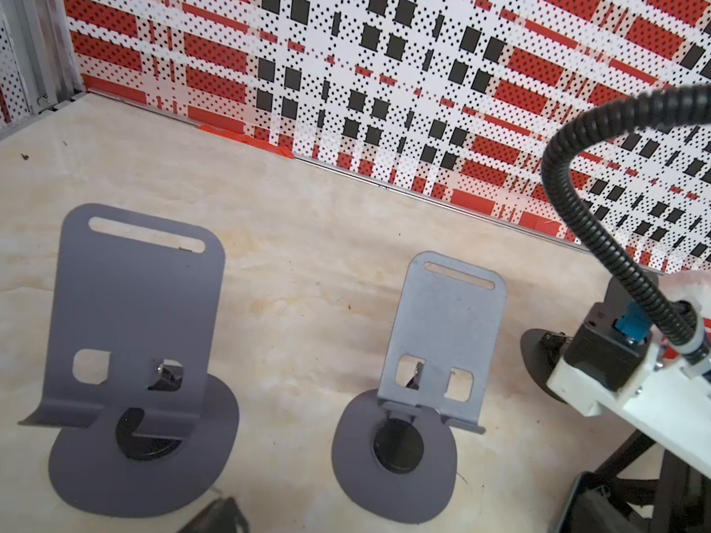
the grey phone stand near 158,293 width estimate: 100 mm.
